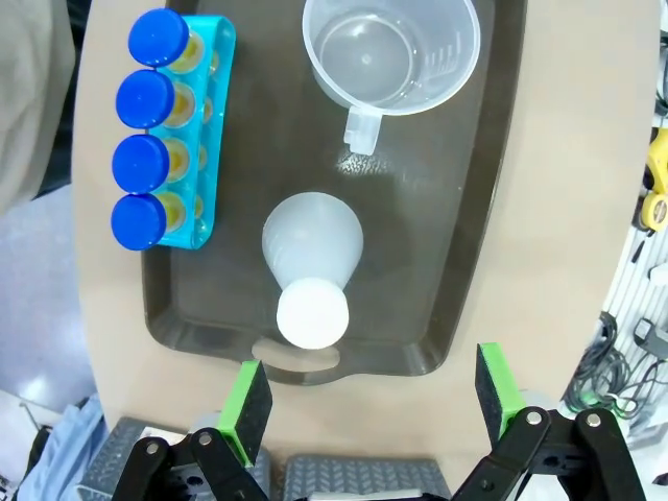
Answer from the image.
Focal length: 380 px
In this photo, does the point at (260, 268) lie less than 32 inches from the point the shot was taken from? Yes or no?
yes
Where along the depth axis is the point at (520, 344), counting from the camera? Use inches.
15 inches
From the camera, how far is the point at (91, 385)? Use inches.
59 inches
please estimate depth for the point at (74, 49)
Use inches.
12 inches
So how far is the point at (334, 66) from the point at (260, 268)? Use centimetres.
18 centimetres
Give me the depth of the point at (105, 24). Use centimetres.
25 centimetres
